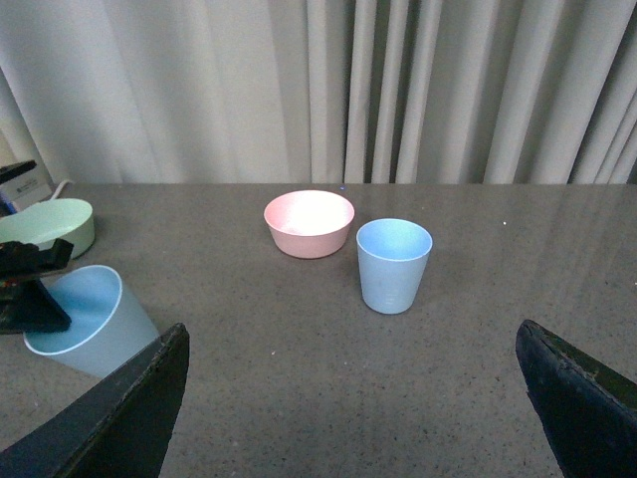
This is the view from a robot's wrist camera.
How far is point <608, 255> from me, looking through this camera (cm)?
52.4
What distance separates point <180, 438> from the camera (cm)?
31.8
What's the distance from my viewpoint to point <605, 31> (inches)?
21.4
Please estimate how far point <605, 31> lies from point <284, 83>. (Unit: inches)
18.1
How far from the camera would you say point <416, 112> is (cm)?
62.1
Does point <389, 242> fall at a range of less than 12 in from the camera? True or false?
False
